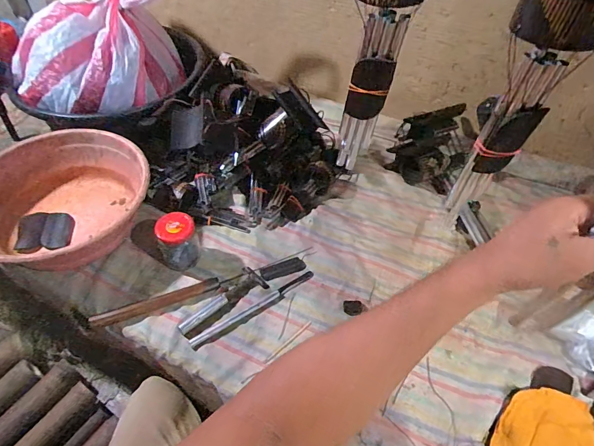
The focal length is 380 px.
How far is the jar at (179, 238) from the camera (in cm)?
68.2
